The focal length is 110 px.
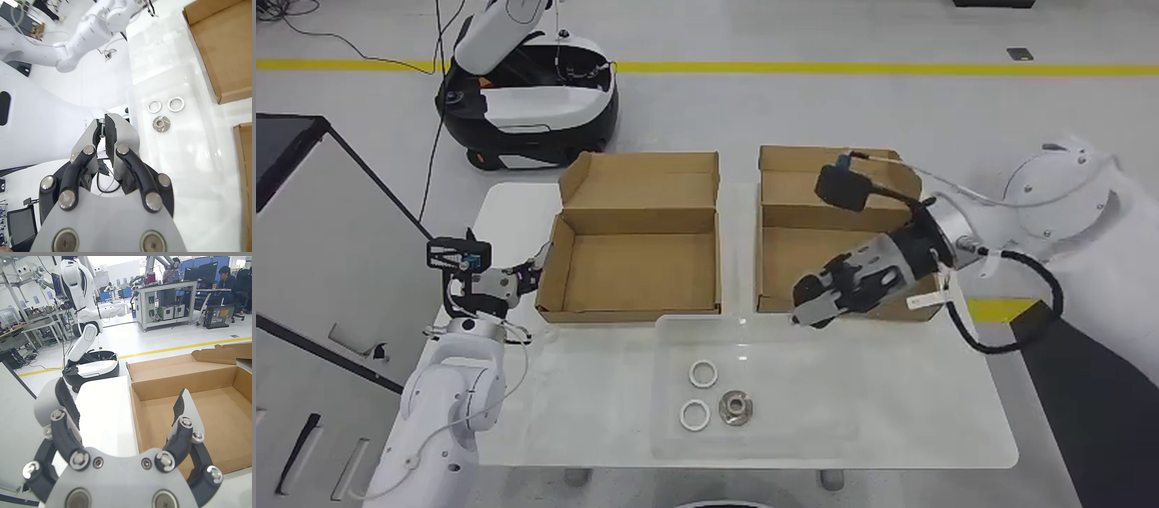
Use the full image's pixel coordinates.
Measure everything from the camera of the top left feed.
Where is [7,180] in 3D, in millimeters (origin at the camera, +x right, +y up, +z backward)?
(-3359, -1571, -2756)

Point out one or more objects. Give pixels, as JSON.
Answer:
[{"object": "small silver bolt", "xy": [102, 128]}]

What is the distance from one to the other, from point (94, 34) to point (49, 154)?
415mm

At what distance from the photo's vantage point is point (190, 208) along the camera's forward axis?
33.6 cm

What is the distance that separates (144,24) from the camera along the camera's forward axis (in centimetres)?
49.3

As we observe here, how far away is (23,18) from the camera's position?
2639 mm

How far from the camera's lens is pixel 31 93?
25.0 cm

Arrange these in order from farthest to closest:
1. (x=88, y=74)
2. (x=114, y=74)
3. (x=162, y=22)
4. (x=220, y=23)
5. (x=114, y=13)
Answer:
(x=88, y=74), (x=114, y=74), (x=162, y=22), (x=220, y=23), (x=114, y=13)

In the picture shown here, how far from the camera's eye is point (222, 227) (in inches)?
11.39

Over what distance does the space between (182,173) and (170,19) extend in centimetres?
56.4

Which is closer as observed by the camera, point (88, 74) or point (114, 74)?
point (114, 74)

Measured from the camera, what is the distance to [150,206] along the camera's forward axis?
0.056 m

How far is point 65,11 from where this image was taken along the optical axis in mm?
2561

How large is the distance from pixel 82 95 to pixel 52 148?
170.3cm

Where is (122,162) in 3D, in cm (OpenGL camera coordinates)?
(-0.4, -2.7, -8.4)

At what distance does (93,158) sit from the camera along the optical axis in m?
0.083

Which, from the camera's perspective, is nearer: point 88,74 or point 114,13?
point 114,13

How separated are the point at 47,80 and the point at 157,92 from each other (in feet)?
10.072
